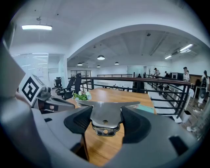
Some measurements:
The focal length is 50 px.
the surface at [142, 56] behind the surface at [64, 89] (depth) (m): 2.53
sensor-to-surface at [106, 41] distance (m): 2.89
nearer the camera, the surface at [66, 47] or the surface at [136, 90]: surface at [136, 90]
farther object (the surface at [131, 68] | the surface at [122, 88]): surface at [131, 68]
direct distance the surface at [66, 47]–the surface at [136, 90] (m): 3.73
